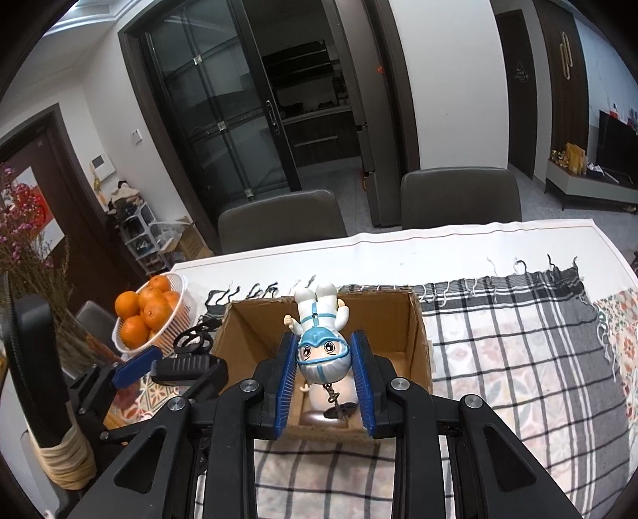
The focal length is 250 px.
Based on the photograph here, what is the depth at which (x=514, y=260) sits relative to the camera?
418 millimetres

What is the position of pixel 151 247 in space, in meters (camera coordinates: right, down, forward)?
(-1.297, -0.207, 1.529)

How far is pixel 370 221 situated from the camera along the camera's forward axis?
1911mm

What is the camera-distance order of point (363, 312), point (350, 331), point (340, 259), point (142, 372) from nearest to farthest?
1. point (142, 372)
2. point (363, 312)
3. point (350, 331)
4. point (340, 259)

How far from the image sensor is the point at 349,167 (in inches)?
115.28

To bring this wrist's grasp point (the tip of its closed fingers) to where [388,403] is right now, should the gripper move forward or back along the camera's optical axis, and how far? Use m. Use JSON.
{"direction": "back", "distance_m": 0.057}

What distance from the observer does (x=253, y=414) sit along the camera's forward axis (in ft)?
0.225

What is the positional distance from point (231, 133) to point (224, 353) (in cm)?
145.7

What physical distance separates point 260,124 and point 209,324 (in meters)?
1.237

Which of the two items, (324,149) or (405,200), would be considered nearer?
(405,200)

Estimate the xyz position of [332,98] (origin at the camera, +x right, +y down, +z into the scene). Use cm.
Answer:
(13.5, -242.4, 274.8)

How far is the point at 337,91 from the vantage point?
2.675m

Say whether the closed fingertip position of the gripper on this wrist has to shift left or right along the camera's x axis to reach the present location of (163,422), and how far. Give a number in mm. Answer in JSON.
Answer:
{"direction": "left", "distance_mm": 50}

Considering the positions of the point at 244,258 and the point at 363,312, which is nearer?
the point at 363,312

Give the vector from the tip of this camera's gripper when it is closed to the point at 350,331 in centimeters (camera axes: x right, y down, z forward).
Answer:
(3.6, 3.9, 19.3)

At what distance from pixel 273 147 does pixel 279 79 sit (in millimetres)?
2276

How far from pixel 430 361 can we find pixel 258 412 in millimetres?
171

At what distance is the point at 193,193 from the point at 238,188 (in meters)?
0.362

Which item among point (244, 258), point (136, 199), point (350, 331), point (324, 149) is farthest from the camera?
point (324, 149)

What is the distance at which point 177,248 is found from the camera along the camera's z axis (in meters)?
1.514

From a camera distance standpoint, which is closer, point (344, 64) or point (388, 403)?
point (388, 403)

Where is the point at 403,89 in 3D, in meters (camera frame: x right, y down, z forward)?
(0.400, -0.924, 0.919)

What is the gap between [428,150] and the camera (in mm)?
1131

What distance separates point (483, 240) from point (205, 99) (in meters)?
1.599

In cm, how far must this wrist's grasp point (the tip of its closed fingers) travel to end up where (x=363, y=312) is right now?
16.8

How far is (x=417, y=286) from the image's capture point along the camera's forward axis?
44.5 cm

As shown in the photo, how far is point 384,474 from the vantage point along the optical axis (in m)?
0.233
